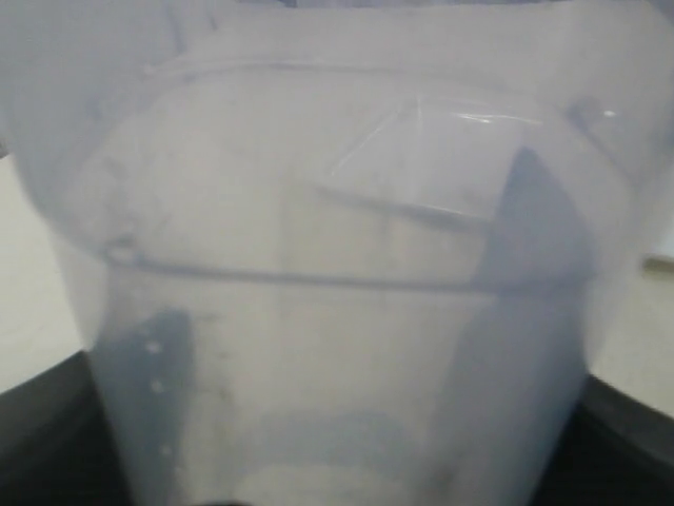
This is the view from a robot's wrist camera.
> I'd like the distance from the camera to the spot at pixel (609,341).
Options: 6.0 centimetres | 11.8 centimetres | 23.3 centimetres | 3.0 centimetres
23.3 centimetres
> What's the depth of the spot at pixel (658,393) in this frame?
Options: 32.2 centimetres | 20.7 centimetres | 50.1 centimetres | 13.3 centimetres
20.7 centimetres
> How far from the camera would you say the spot at pixel (651,271) is?
Options: 26.9 centimetres | 44.7 centimetres | 16.2 centimetres | 74.1 centimetres
26.9 centimetres
> Work out whether the spot at pixel (614,339) or the spot at pixel (76,313) is the more distant one.
Options: the spot at pixel (614,339) | the spot at pixel (76,313)
the spot at pixel (76,313)
> Estimate the true distance between the spot at pixel (614,339) and the spot at pixel (658,393).
Options: 3.0 centimetres | 1.5 centimetres
3.0 centimetres
